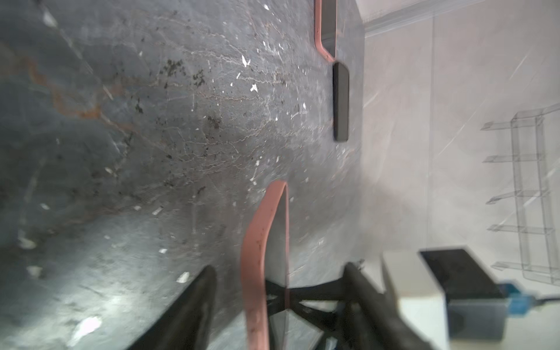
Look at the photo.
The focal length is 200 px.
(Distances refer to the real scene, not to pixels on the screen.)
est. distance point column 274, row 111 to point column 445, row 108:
59 cm.
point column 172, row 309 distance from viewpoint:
7 cm.
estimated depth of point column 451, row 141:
54 cm.
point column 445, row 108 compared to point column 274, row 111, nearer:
Point column 274, row 111.
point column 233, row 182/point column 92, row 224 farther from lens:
Point column 233, row 182.
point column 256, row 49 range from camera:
20 cm.
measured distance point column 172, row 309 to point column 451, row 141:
71 cm.
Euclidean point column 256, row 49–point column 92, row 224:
19 cm.
